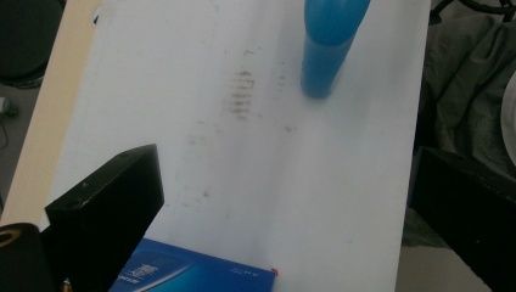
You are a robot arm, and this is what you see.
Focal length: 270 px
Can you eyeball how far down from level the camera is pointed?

about 78°

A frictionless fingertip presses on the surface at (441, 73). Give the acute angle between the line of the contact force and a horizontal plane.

about 71°

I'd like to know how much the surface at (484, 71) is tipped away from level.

about 24°

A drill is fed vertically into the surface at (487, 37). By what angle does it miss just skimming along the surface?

about 87°

